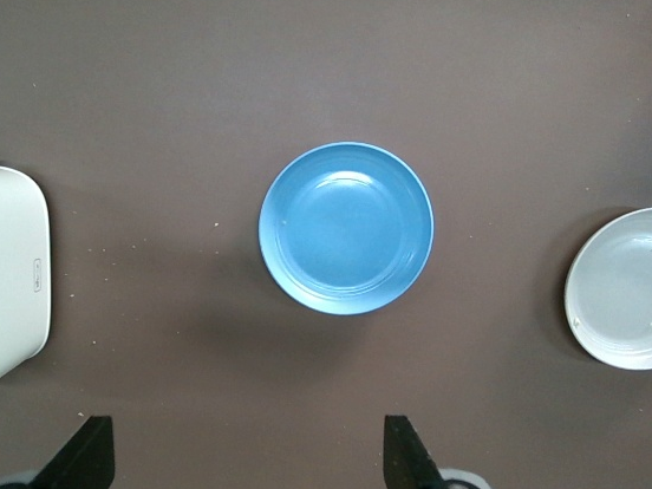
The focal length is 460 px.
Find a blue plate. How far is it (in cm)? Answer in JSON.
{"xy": [347, 212], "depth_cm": 53.7}
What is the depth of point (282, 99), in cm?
52.1
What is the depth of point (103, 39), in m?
0.511
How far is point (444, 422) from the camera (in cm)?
58.8
